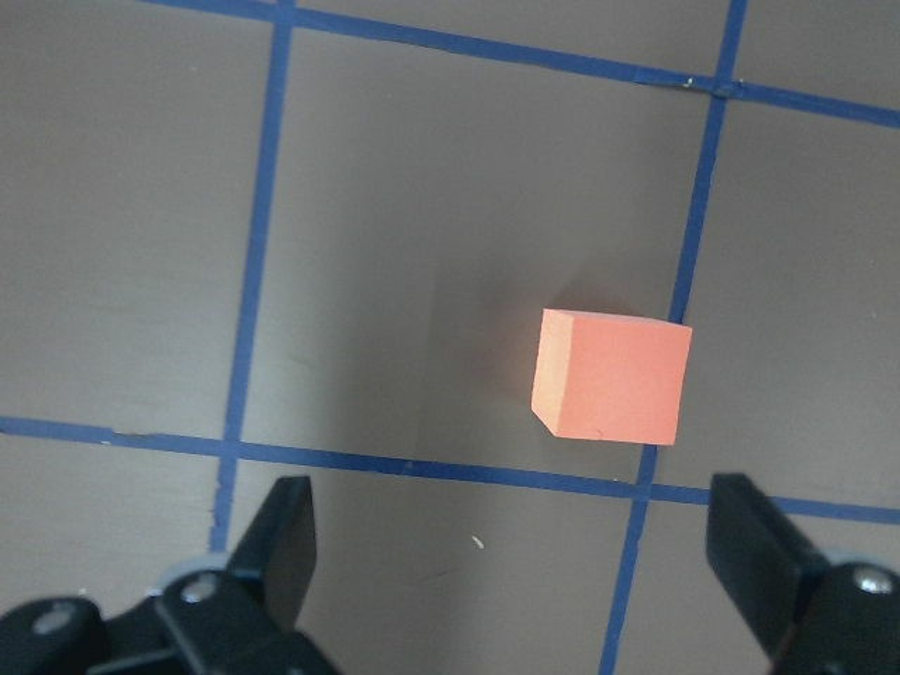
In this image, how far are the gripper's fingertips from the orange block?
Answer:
about 178 mm
